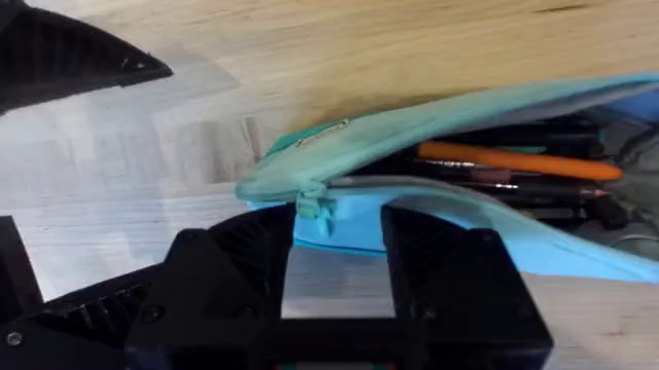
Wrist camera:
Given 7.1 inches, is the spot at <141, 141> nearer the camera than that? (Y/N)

N

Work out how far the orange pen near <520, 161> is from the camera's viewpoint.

approx. 8.2 inches

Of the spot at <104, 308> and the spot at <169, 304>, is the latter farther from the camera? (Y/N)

N

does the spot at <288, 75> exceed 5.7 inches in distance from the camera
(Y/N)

Y

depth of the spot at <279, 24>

approx. 10.5 inches

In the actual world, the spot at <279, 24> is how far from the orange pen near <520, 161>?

approx. 7.2 inches

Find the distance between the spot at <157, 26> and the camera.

approx. 11.1 inches

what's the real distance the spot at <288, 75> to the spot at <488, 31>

approx. 5.4 inches

